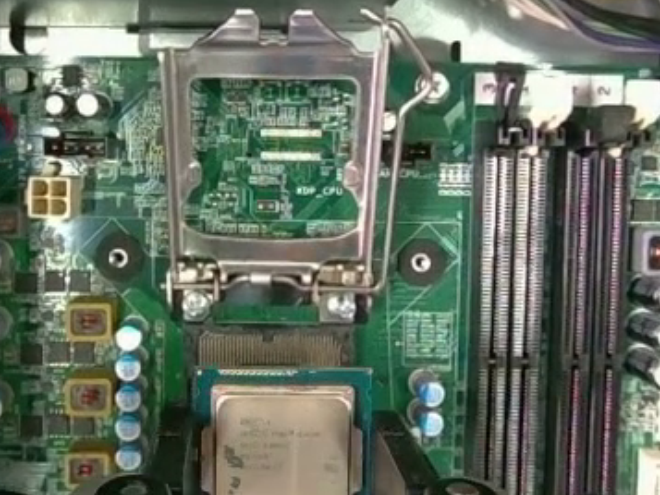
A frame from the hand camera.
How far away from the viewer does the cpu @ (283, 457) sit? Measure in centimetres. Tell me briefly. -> The estimated depth of the cpu @ (283, 457) from the camera is 15.8 cm.
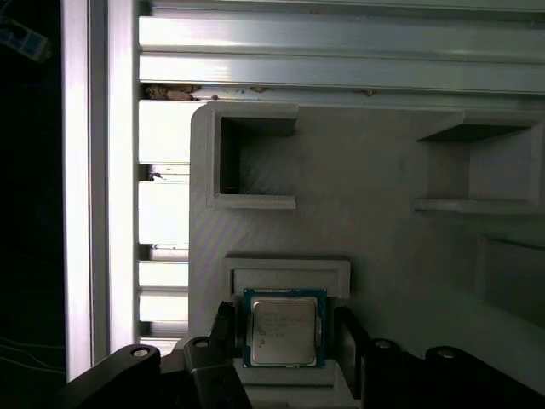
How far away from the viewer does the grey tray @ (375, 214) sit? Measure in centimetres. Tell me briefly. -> The estimated depth of the grey tray @ (375, 214) from the camera is 16.3 cm.
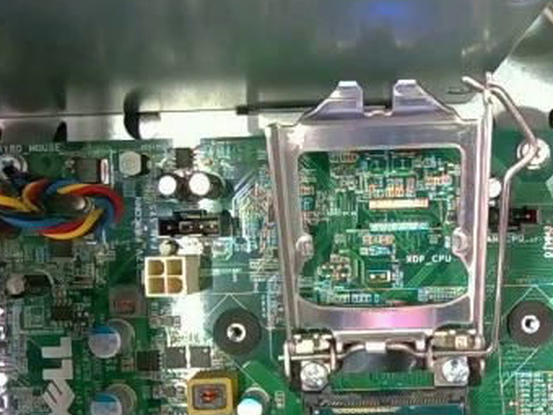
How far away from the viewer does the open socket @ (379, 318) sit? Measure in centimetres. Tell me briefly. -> The estimated depth of the open socket @ (379, 318) from the camera is 15.9 cm.
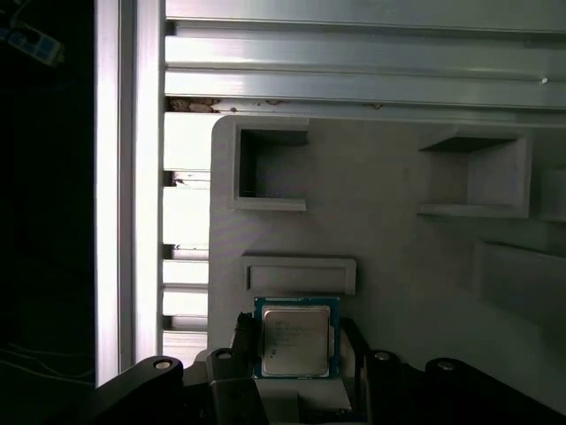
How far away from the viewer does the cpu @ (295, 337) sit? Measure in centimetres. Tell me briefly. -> The estimated depth of the cpu @ (295, 337) from the camera is 15.5 cm.
